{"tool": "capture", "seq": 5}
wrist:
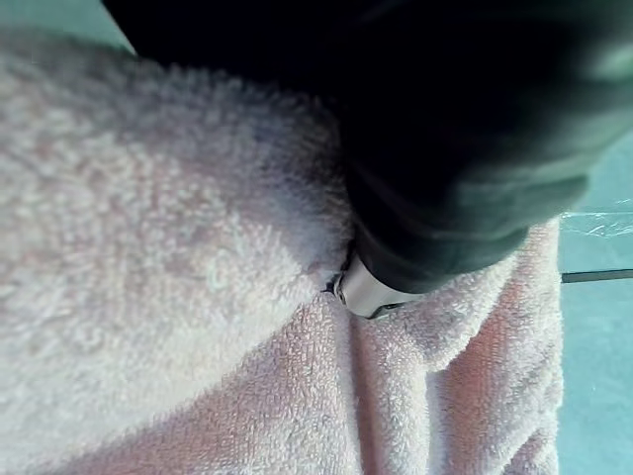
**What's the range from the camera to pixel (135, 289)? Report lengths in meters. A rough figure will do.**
around 0.08 m

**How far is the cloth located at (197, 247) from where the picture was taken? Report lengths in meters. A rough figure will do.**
around 0.08 m

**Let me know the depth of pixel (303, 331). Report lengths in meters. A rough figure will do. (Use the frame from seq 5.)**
around 0.10 m

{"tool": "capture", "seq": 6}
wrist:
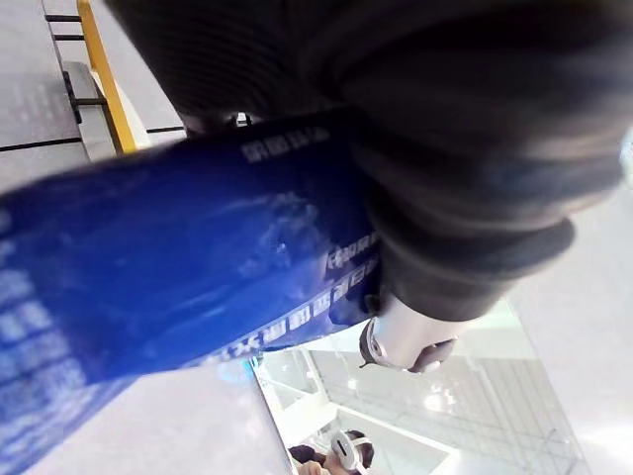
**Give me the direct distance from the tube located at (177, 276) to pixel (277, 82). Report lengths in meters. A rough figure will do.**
around 0.05 m

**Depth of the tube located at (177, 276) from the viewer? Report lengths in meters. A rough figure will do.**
around 0.06 m

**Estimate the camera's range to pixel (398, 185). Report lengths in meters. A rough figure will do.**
around 0.06 m

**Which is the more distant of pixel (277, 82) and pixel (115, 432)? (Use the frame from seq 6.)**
pixel (115, 432)

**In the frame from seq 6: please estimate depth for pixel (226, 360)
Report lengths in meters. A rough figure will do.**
around 0.08 m

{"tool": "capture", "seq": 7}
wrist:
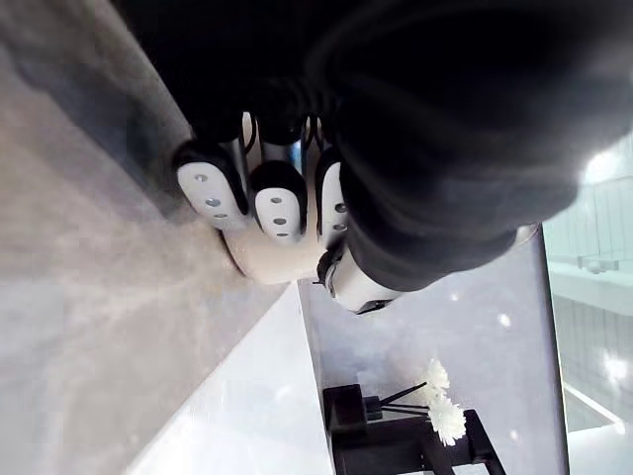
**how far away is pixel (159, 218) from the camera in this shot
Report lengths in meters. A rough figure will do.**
around 0.12 m

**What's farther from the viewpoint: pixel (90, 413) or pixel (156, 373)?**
pixel (156, 373)

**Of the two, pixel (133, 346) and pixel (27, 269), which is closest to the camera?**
pixel (27, 269)

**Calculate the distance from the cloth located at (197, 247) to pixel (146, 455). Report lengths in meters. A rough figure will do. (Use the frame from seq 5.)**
around 0.08 m

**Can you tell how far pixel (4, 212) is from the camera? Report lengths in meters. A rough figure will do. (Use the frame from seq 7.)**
around 0.06 m

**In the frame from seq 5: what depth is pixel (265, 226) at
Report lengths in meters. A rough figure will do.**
around 0.08 m

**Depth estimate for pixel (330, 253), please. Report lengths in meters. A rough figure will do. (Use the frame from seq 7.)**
around 0.12 m

